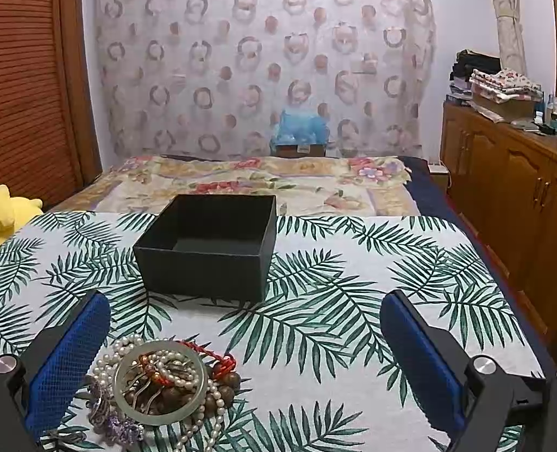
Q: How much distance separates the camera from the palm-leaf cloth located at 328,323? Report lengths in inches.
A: 12
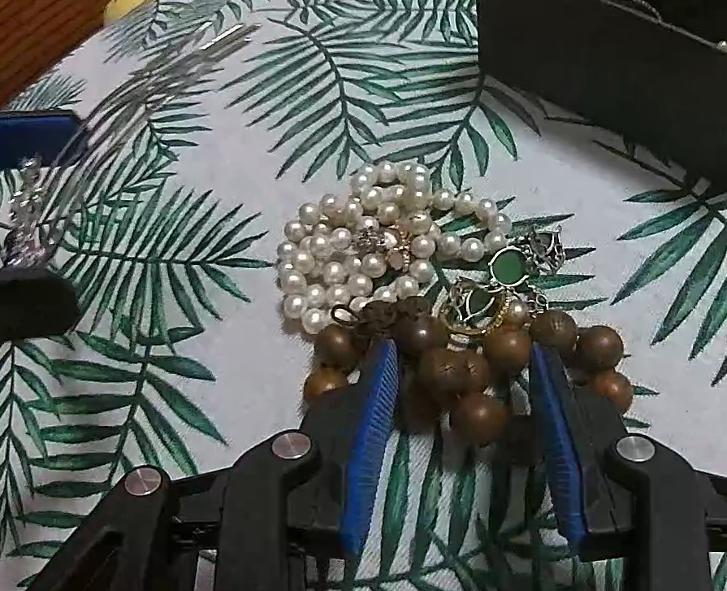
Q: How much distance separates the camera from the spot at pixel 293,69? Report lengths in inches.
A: 9
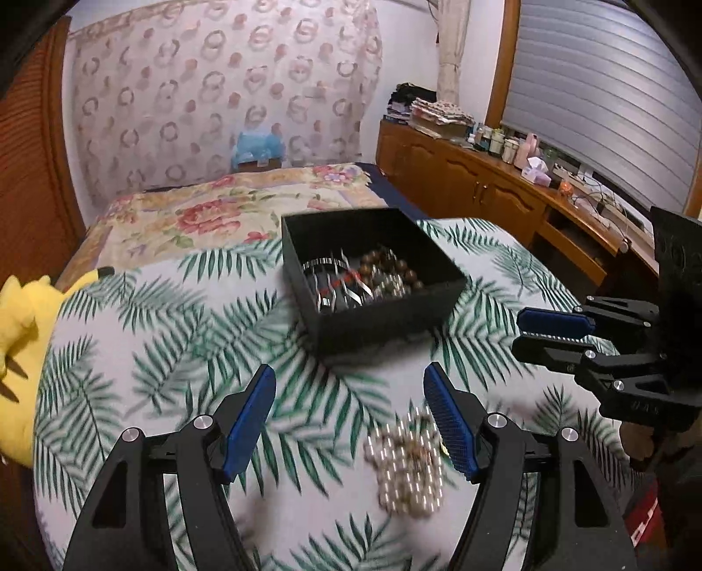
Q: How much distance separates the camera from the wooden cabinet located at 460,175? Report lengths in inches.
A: 53
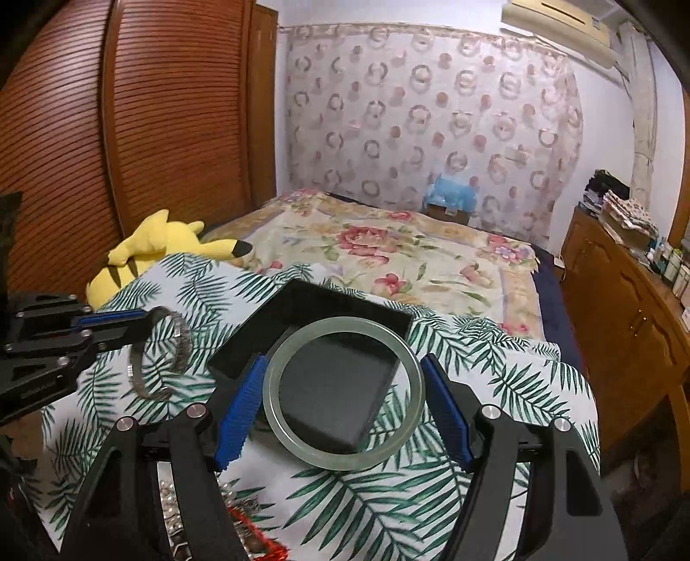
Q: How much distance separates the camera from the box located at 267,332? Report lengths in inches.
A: 10
